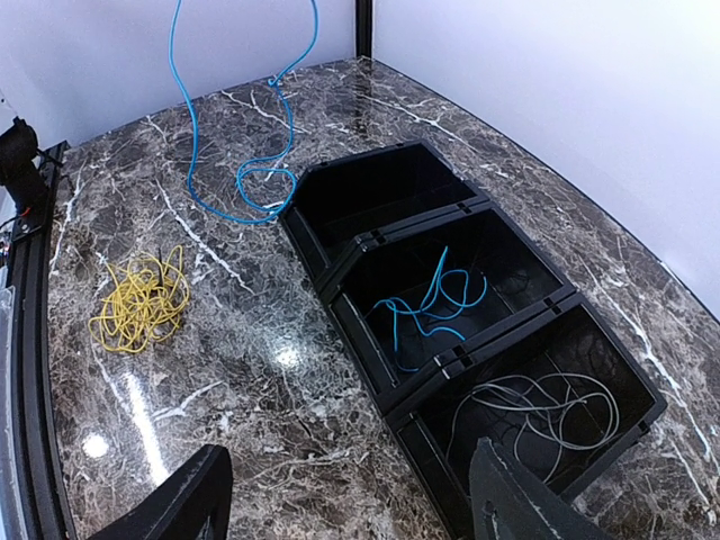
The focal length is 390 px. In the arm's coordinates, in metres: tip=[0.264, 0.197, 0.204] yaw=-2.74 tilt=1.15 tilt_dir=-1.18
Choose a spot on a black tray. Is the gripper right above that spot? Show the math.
Black tray: pixel (394, 263)
Where the gripper would land: (345, 517)
Gap right in the picture ≈ 0.040 m
Gap up in the picture ≈ 0.199 m
Picture right, in the arm's axes = (cos(yaw), sin(yaw)) = (cos(-2.74), sin(-2.74)) = (-0.920, -0.391)
Picture up, in the arm's axes = (-sin(yaw), cos(yaw)) = (0.391, -0.920)
Move = gap right * picture right + gap up * picture up = 0.040 * (-0.920, -0.391) + 0.199 * (0.391, -0.920) = (0.041, -0.199) m
Target = tip + move = (0.264, 0.197) + (0.041, -0.199) = (0.305, -0.002) m
Distance to move = sqrt(0.041^2 + (-0.199)^2) = 0.203 m
Lined up (within 0.02 m)? 0.203 >= 0.02, so no
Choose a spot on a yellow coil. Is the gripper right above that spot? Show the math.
Yellow coil: pixel (141, 312)
Where the gripper would land: (345, 517)
Gap right in the picture ≈ -0.213 m
Gap up in the picture ≈ 0.179 m
Picture right, in the arm's axes = (cos(yaw), sin(yaw)) = (cos(-2.74), sin(-2.74)) = (-0.920, -0.391)
Picture up, in the arm's axes = (-sin(yaw), cos(yaw)) = (0.391, -0.920)
Move = gap right * picture right + gap up * picture up = -0.213 * (-0.920, -0.391) + 0.179 * (0.391, -0.920) = (0.266, -0.081) m
Target = tip + move = (0.264, 0.197) + (0.266, -0.081) = (0.530, 0.116) m
Distance to move = sqrt(0.266^2 + (-0.081)^2) = 0.278 m
Lined up (within 0.02 m)? 0.278 >= 0.02, so no
